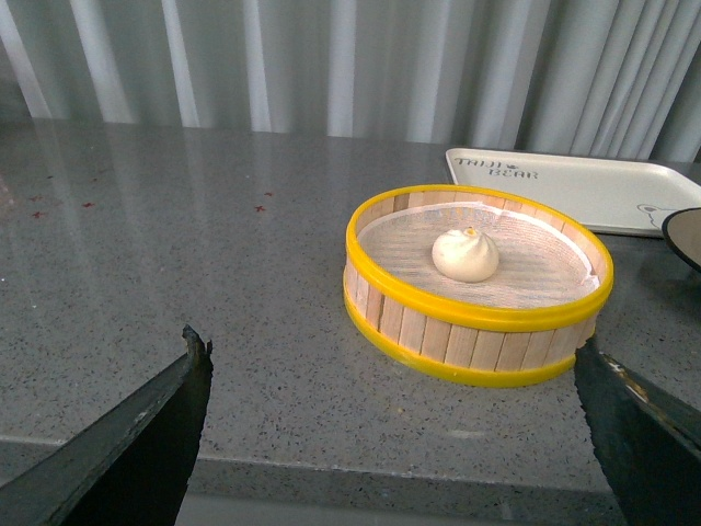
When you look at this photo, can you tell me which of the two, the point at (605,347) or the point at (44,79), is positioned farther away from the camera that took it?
point at (44,79)
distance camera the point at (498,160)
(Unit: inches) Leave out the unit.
29.8
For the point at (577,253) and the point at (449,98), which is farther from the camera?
point at (449,98)
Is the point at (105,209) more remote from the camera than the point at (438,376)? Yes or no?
yes
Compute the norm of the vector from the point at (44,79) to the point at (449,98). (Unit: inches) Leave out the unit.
29.3
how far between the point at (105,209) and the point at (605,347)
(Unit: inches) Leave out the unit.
21.6
